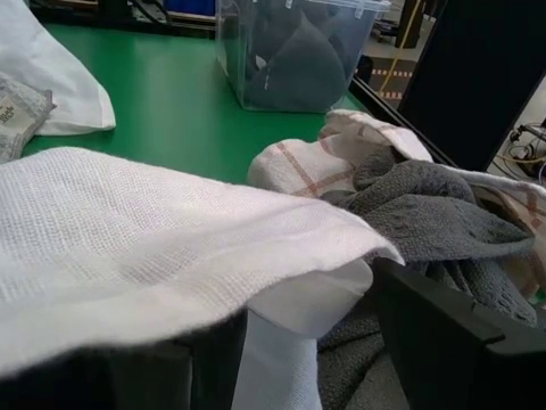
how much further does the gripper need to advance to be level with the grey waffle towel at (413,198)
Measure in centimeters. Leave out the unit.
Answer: 9.2
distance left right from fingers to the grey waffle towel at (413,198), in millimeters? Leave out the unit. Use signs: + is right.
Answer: 64
